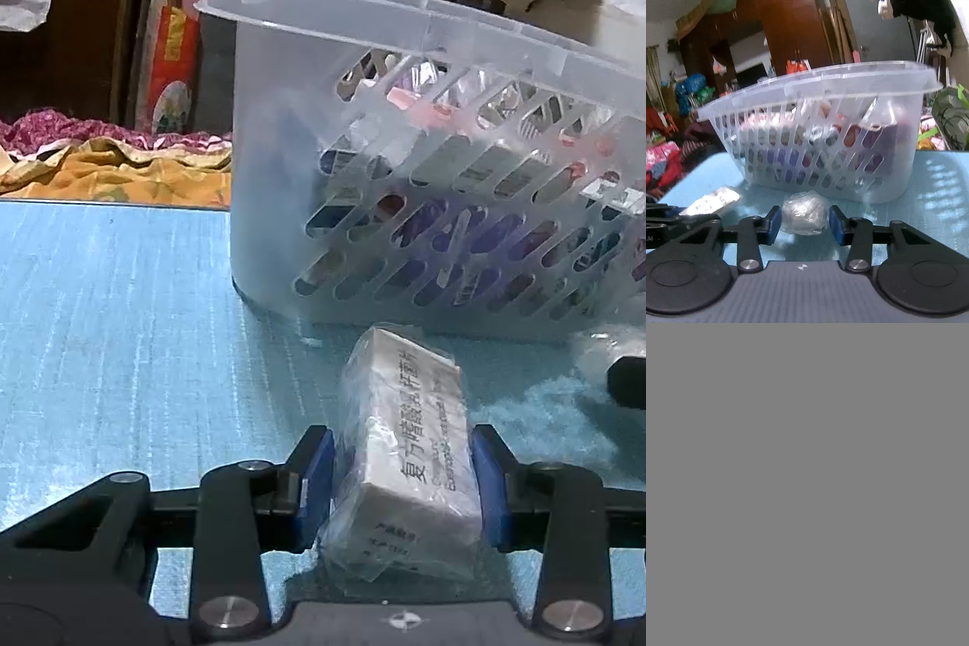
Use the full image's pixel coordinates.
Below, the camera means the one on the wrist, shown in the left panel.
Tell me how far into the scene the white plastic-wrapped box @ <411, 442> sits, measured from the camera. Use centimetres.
The white plastic-wrapped box @ <411, 442> sits about 13.8 centimetres away.
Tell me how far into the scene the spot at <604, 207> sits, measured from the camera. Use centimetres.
The spot at <604, 207> sits about 21.7 centimetres away.
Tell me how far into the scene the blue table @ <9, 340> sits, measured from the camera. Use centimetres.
The blue table @ <9, 340> sits about 20.0 centimetres away.
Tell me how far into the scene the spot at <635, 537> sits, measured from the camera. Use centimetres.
The spot at <635, 537> sits about 8.6 centimetres away.
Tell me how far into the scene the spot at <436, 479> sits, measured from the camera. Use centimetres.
The spot at <436, 479> sits about 12.7 centimetres away.
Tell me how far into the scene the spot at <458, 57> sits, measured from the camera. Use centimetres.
The spot at <458, 57> sits about 16.8 centimetres away.
